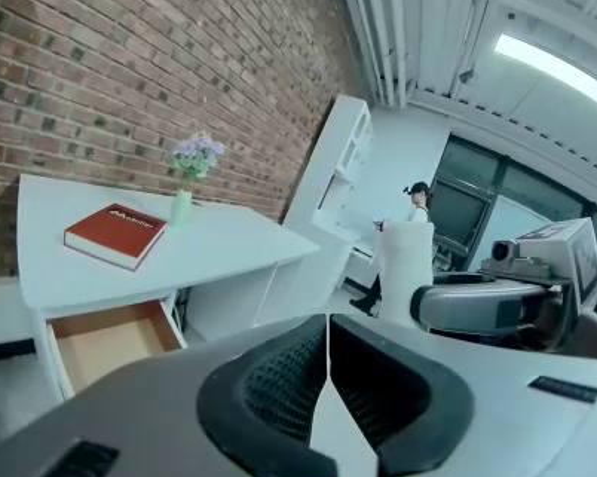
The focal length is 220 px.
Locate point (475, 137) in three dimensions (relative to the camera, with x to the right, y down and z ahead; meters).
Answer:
(2.564, -1.407, 2.438)

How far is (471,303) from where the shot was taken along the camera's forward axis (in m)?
0.107

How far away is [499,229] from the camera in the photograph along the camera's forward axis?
2.482m

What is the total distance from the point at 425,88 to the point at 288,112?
2.339 m

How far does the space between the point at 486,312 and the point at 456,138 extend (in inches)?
145.84

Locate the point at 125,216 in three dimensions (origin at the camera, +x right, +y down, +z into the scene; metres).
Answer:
(-0.484, -0.048, 0.553)

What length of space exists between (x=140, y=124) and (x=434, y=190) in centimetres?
334.5

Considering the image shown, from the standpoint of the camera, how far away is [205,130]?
102.0cm

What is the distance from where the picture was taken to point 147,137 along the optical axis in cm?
80.3

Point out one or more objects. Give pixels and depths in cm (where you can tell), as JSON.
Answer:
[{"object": "desk drawer", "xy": [112, 344]}, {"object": "cylinder", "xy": [406, 265], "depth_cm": 13.8}]

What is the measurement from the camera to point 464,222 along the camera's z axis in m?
2.697

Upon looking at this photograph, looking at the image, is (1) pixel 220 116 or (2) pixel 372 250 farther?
(2) pixel 372 250

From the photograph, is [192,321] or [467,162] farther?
[467,162]

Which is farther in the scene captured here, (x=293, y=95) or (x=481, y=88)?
(x=481, y=88)

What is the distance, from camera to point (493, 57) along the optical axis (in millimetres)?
1253

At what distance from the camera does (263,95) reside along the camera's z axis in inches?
46.92

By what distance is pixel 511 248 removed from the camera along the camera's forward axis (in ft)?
0.504

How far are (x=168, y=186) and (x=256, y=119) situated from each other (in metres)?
0.654
